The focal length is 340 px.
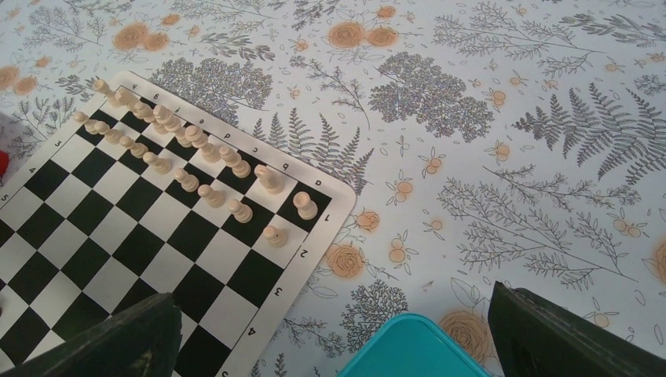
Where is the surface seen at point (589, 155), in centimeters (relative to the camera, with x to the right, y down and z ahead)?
(22.1, -3.1, 29.0)

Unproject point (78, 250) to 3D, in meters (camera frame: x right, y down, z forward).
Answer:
(-0.244, 0.057, 0.318)

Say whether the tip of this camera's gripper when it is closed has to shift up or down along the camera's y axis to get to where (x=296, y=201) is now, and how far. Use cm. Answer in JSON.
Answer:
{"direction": "up", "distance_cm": 2.6}

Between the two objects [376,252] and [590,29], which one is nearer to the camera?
[376,252]

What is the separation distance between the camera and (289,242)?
29.4cm

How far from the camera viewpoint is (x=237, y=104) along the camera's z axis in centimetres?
36.3

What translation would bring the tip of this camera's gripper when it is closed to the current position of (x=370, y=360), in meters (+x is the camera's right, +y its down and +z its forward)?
(0.025, 0.092, 0.154)

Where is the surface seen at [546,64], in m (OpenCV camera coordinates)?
(0.210, -0.126, 0.332)

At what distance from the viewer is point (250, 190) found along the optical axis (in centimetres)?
31.9

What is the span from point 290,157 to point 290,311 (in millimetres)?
141

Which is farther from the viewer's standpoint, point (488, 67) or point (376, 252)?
point (488, 67)

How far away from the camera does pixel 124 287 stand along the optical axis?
298 mm

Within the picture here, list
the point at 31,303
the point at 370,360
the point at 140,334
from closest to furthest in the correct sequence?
1. the point at 140,334
2. the point at 370,360
3. the point at 31,303

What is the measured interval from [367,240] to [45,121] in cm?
40.1

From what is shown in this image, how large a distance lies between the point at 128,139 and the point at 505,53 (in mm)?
389

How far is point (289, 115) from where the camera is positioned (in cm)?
34.8

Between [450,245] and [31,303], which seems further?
[31,303]

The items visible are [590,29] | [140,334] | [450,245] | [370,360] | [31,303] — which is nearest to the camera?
[140,334]

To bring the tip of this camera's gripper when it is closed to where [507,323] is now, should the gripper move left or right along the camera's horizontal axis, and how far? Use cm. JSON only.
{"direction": "right", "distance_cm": 4.6}

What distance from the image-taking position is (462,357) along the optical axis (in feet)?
0.665

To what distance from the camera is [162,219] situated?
0.319 metres

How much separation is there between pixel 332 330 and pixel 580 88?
317 millimetres

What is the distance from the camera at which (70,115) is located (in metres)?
0.390

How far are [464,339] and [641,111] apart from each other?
26.0cm

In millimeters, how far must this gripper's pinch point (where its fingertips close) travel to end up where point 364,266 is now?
187

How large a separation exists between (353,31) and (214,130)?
0.191 meters

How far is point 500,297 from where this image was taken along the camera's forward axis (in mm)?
95
